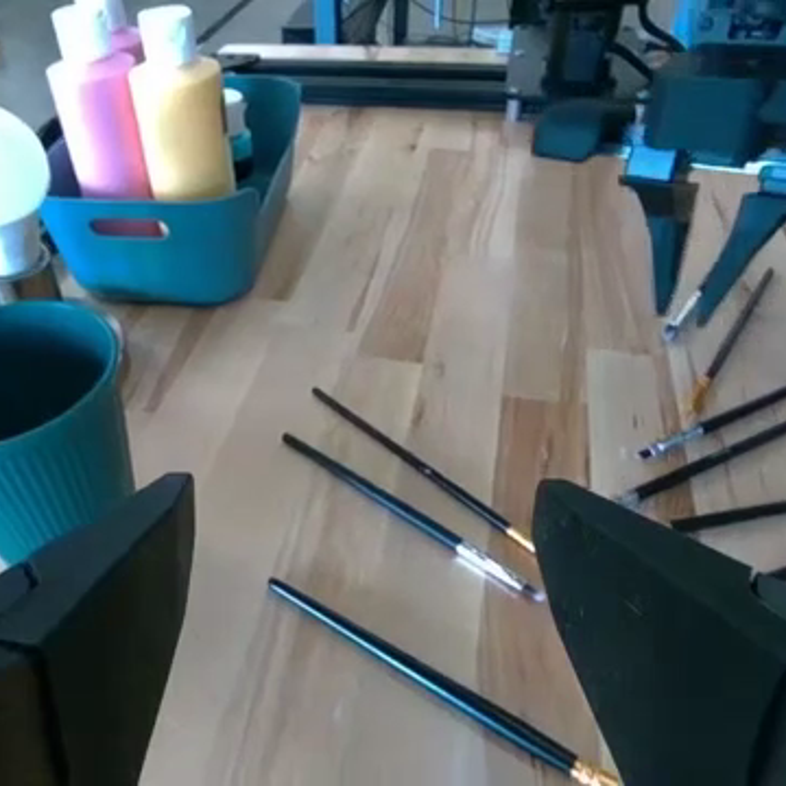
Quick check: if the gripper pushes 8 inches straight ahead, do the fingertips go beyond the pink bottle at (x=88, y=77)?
no
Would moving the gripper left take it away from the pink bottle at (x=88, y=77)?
no
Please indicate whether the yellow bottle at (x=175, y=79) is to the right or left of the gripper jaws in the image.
left
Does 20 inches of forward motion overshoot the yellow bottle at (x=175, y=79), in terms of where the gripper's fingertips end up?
yes
